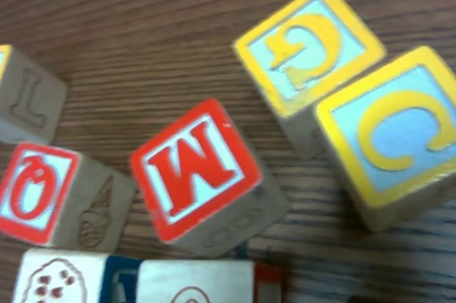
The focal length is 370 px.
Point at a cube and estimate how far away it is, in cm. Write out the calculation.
Position in the image: (311, 46)
Edges: (267, 102), (372, 33)
Apparent size = √((372 − 267)² + (102 − 33)²) = 126 px
True size ≈ 3.0 cm
Depth = focal length × true size / apparent size = 370 × 3.0 / 126 = 8.8 cm
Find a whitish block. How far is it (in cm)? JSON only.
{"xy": [5, 95], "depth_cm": 13.8}
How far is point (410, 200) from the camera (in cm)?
8.1
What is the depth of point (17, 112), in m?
0.143
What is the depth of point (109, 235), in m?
0.128
